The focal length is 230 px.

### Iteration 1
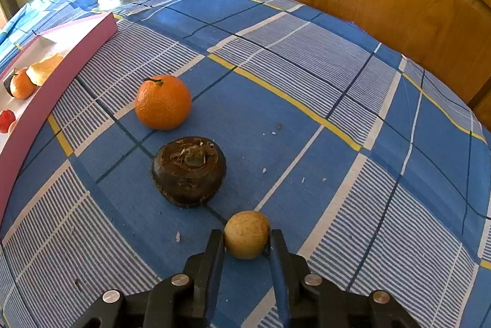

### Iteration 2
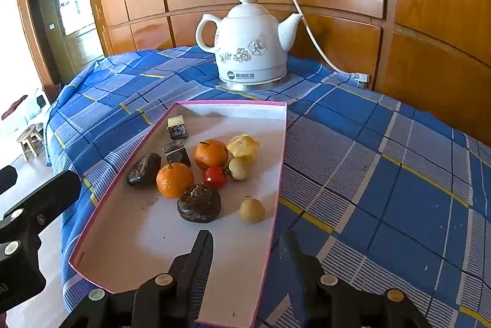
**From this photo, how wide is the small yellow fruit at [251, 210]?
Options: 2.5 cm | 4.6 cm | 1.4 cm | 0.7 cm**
2.5 cm

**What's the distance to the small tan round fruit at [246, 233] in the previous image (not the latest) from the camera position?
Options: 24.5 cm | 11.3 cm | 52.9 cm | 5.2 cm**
11.3 cm

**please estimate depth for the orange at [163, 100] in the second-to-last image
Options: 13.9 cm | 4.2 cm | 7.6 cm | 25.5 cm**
13.9 cm

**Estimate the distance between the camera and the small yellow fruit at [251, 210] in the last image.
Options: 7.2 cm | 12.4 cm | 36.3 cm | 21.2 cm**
21.2 cm

